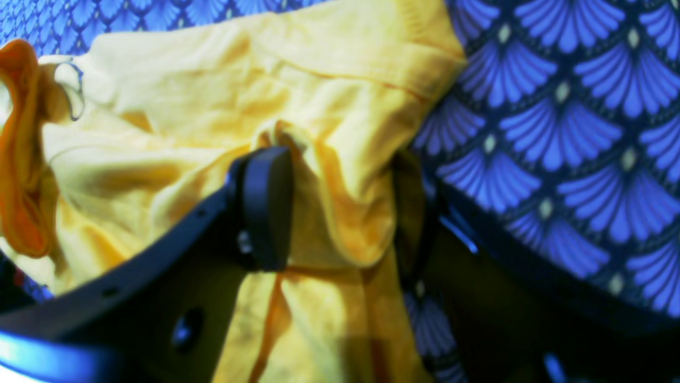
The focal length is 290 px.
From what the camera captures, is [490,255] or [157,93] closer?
[490,255]

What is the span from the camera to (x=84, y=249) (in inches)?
7.16

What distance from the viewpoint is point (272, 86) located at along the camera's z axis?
0.140m

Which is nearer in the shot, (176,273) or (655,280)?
(176,273)

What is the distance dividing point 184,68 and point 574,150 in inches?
6.95

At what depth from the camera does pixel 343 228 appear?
10.4 centimetres

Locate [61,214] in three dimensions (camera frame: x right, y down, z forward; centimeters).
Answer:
(-19.1, 1.5, 19.6)

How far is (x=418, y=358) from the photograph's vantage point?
12.0cm

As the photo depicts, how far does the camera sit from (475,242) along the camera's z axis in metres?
0.069

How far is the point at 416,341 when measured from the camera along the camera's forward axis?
12.1 centimetres

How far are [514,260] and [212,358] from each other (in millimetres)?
80

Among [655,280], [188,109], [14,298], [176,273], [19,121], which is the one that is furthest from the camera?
[14,298]

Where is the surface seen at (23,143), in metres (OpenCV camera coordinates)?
(-0.226, -0.035, 0.203)

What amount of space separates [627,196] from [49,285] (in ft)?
1.174

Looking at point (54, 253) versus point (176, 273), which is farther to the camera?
point (54, 253)

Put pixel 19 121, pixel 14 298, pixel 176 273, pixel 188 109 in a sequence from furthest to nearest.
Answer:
1. pixel 14 298
2. pixel 19 121
3. pixel 188 109
4. pixel 176 273

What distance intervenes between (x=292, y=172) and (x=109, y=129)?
0.507 ft

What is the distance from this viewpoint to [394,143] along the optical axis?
0.365 feet

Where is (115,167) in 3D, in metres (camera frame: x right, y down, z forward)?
(-0.126, -0.014, 0.162)

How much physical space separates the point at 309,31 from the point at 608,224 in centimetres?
13.8

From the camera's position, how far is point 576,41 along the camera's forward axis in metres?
0.098

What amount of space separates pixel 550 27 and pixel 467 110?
0.037 meters

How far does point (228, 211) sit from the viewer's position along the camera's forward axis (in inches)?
3.30
